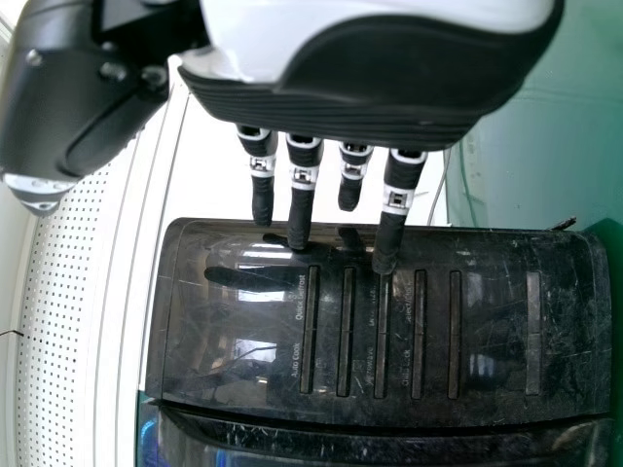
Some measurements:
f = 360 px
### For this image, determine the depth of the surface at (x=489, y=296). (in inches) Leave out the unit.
6.5

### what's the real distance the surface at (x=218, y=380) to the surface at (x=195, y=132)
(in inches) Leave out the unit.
29.8

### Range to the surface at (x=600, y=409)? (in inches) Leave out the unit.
5.4

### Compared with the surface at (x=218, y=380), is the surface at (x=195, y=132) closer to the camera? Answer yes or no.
No

